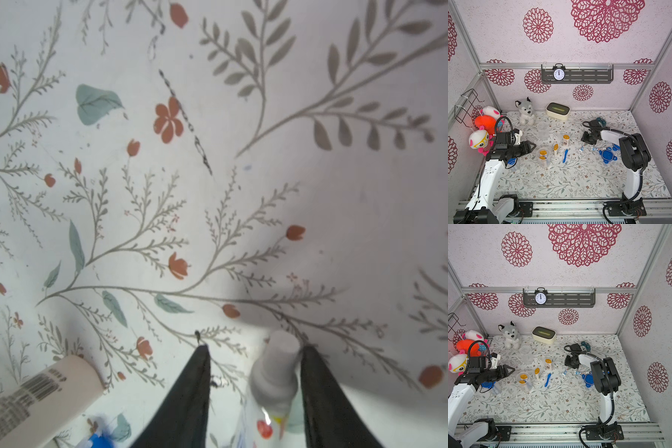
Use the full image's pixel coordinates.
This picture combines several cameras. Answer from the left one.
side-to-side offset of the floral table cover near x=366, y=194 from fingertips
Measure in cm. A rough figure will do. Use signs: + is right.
+4

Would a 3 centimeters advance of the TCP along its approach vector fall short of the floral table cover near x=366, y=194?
no

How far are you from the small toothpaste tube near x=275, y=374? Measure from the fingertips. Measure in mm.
9

